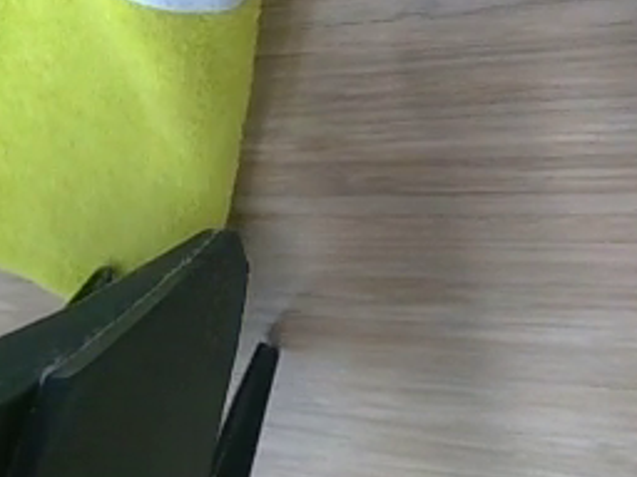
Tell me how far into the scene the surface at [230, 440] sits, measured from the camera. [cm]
23.0 cm
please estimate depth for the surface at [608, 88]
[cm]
17.5 cm
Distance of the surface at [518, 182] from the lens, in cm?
19.7 cm
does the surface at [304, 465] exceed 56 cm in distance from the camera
No
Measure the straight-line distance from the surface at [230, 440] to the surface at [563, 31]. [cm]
11.9 cm
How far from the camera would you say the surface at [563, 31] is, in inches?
6.8 in
